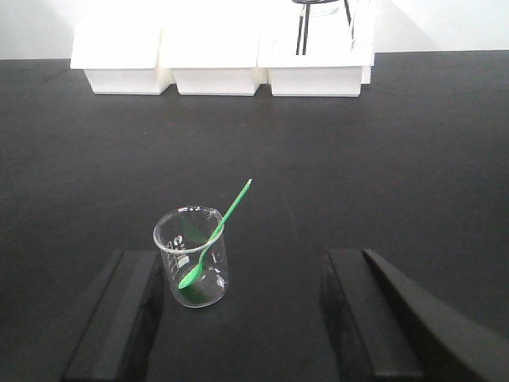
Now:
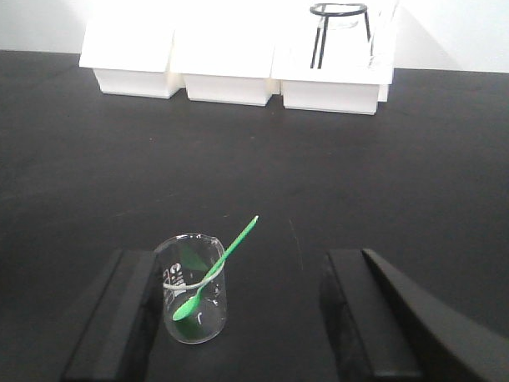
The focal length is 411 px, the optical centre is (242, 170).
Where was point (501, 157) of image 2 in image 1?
[481, 126]
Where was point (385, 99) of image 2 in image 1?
[368, 81]
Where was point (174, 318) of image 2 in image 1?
[180, 286]
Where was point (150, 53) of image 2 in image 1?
[139, 51]
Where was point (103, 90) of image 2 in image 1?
[95, 91]
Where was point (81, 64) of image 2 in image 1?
[72, 67]
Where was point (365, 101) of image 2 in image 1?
[350, 84]
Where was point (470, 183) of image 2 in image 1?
[451, 151]
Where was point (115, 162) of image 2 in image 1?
[112, 155]
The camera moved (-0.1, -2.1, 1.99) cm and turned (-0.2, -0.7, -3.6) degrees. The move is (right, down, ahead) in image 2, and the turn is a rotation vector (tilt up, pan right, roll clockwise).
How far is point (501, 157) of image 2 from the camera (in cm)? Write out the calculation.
Match in image 1: (481, 126)
Lens distortion: small
With the camera's turn undone = (481, 126) rotated by (0.2, 0.7, 3.6) degrees = (490, 140)
Parallax in y = 140 - 157 = -17 px
Pixels from centre = 140 - 170 = -30 px
Depth = (focal length × move down - pixels from centre × move ahead) / parallax = (411 × (-2.1) - (-30) × 1.99) / (-17) = (-863.1 - (-59.7)) / (-17) = -803.4 / (-17) = 47.3 cm
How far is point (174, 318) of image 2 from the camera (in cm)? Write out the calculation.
Match in image 1: (180, 286)
Lens distortion: small
With the camera's turn undone = (180, 286) rotated by (0.2, 0.7, 3.6) degrees = (178, 280)
Parallax in y = 280 - 318 = -38 px
Pixels from centre = 280 - 170 = 110 px
Depth = (focal length × move down - pixels from centre × move ahead) / parallax = (411 × (-2.1) - 110 × 1.99) / (-38) = (-863.1 - 218.9) / (-38) = -1082 / (-38) = 28.5 cm
